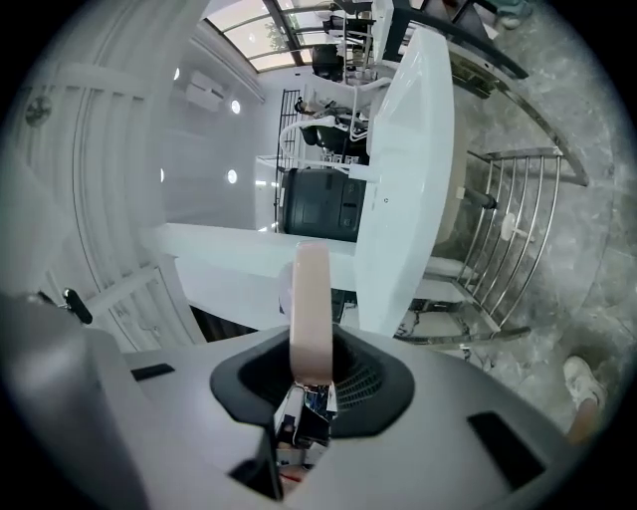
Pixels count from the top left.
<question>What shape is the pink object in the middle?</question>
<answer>It is a long rectangle with rounded corners.</answer>
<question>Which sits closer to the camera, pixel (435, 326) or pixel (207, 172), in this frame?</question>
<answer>pixel (435, 326)</answer>
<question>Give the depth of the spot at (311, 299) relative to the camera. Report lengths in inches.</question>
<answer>3.6 inches</answer>
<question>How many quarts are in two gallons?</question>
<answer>There are eight quarts in two gallons.</answer>
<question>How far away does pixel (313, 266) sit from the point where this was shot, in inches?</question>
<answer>3.9 inches</answer>
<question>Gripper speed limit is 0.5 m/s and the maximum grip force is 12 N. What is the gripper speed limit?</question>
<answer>0.5 m/s</answer>
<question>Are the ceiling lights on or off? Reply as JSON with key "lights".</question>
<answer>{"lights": "on"}</answer>
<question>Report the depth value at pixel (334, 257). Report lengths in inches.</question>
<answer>30.4 inches</answer>
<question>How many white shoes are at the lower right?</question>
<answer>Just one</answer>
